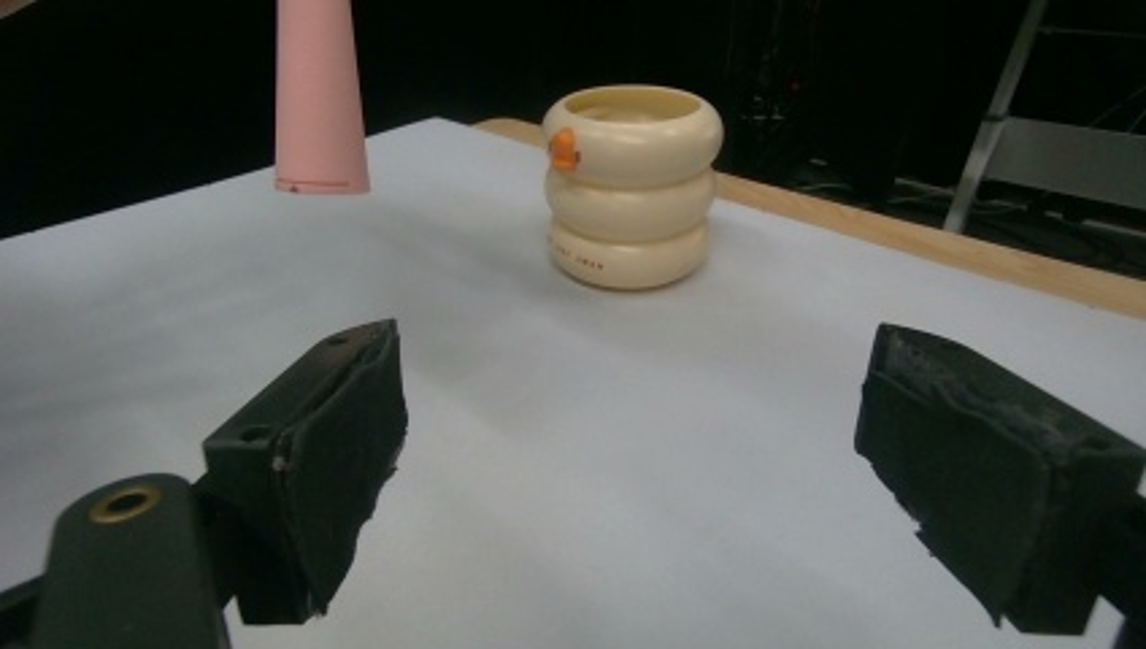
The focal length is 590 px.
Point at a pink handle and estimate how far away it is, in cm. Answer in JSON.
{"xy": [320, 133], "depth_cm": 19.4}
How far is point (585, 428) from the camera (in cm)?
26.5
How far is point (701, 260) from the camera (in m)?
0.36
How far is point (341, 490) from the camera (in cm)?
7.5
